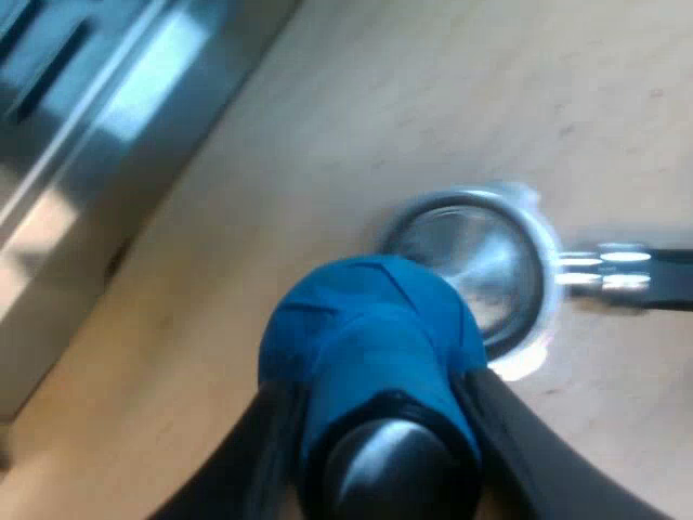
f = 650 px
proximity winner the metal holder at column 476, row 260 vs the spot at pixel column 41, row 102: The spot at pixel column 41, row 102.
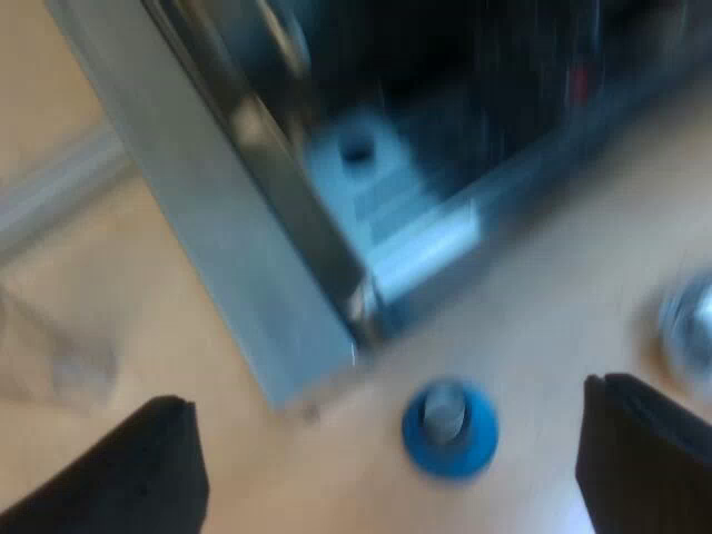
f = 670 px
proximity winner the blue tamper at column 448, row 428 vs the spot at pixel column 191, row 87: The blue tamper at column 448, row 428.
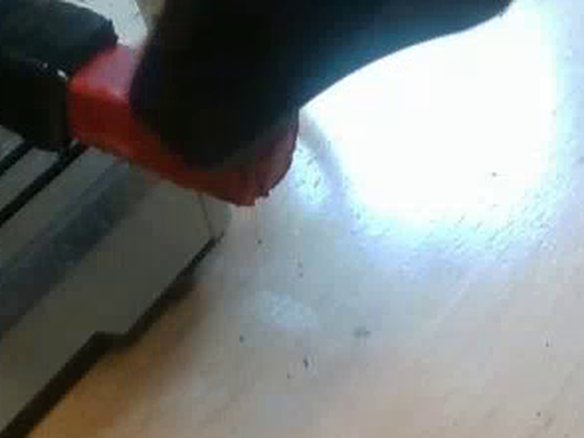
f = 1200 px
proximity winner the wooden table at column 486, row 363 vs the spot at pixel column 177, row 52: The spot at pixel column 177, row 52.
